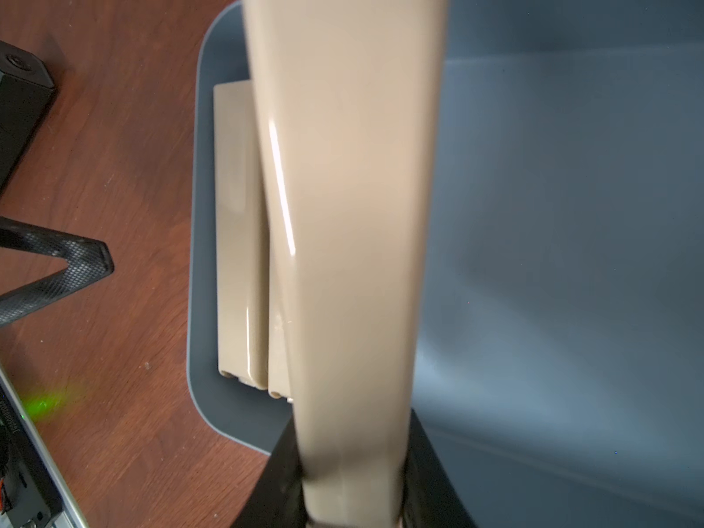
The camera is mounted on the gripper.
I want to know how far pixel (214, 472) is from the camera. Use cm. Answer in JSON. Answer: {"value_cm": 21.2}
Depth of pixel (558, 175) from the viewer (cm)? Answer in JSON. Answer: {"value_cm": 11.9}
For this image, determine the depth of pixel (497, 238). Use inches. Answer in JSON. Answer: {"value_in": 5.1}
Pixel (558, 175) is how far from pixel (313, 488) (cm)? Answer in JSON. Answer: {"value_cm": 13.6}
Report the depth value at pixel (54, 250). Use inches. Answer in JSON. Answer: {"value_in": 5.6}
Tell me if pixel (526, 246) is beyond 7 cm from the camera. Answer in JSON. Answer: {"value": true}
